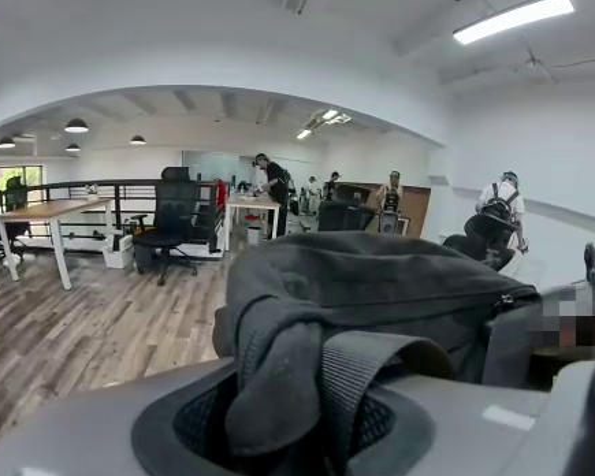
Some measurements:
[INFO] the surface at 174,270 depth (from camera): 2.13 meters
[INFO] distant one of the surface at 152,225, the surface at 136,354: the surface at 152,225
[INFO] line length the surface at 461,230 to the surface at 103,266: 5.16 meters
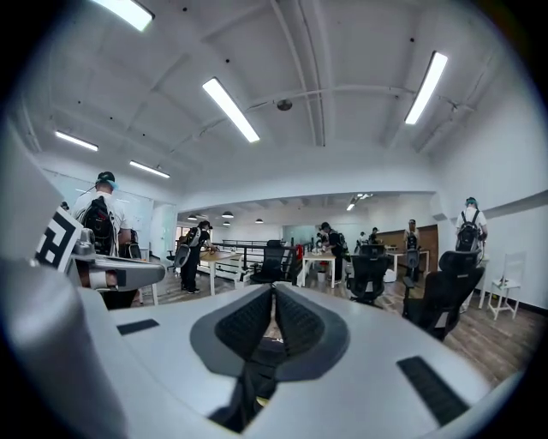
[INFO] the surface at 193,185 depth (from camera): 4.24 meters
[INFO] line length the surface at 271,174 to the surface at 331,160: 1.56 meters
